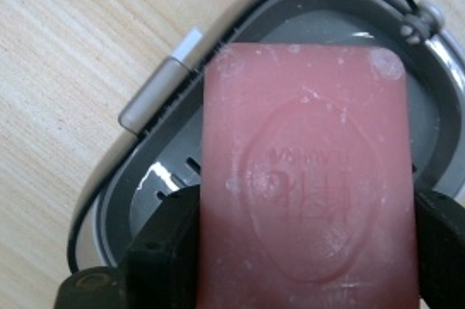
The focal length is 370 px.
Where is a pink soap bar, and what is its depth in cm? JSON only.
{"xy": [308, 262], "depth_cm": 8.2}
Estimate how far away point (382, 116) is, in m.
0.084
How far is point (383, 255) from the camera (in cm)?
8.3
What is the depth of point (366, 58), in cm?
8.5
